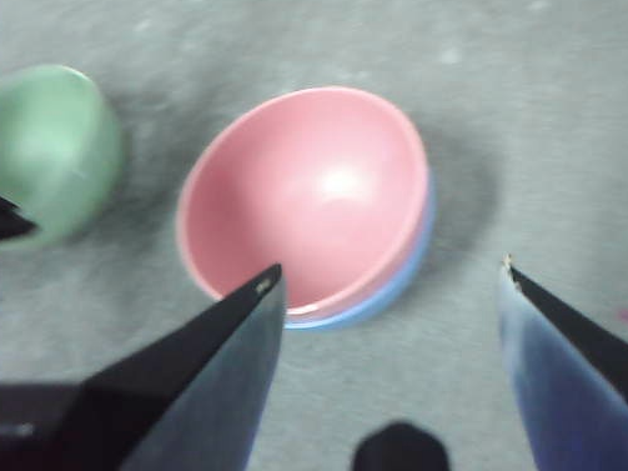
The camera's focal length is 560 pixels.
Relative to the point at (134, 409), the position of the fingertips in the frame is higher.
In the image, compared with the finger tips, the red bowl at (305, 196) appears higher.
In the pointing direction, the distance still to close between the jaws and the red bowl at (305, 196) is 250 millimeters.
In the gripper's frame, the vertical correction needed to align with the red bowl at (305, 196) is 90 millimeters down.
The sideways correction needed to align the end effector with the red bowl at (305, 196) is 61 millimeters left.
